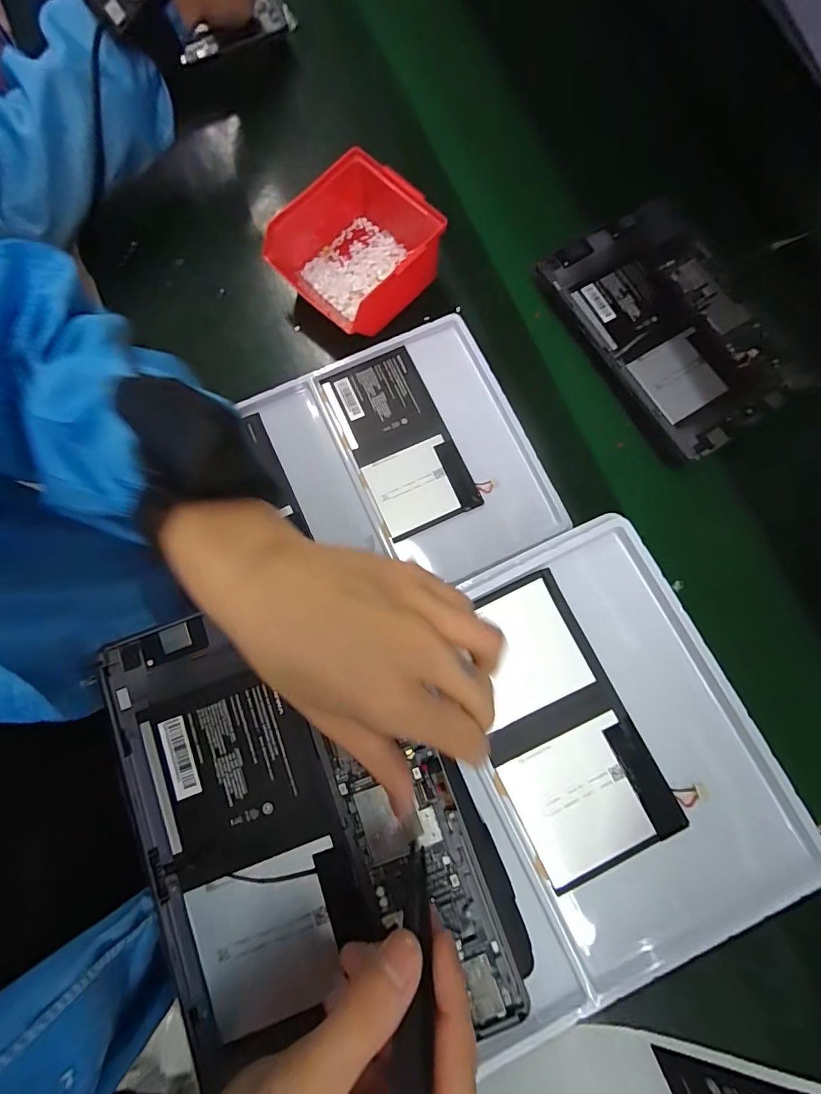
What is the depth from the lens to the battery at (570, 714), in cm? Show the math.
Edge pixels: (482, 600), (624, 860)
Actual size across the line of sight ≈ 18.9 cm
Apparent size = √((624 − 482)² + (860 − 600)²) = 296 px
Focal length ≈ 440 px
Distance from the camera = focal length × actual size ÷ apparent size = 440 × 18.9 ÷ 296 = 28.1 cm
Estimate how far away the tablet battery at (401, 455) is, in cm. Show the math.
Edge pixels: (357, 362), (435, 525)
Actual size across the line of sight ≈ 17.2 cm
Apparent size = √((435 − 357)² + (525 − 362)²) = 181 px
Distance from the camera = focal length × actual size ÷ apparent size = 440 × 17.2 ÷ 181 = 41.8 cm
